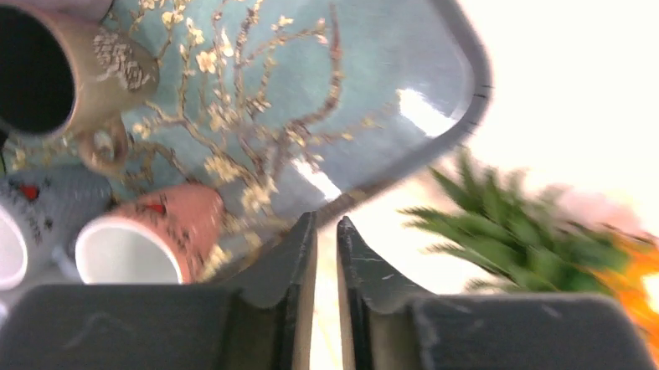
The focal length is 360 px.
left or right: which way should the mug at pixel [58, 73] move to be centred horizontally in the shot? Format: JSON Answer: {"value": "right"}
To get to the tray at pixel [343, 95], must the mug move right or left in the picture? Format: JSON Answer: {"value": "right"}
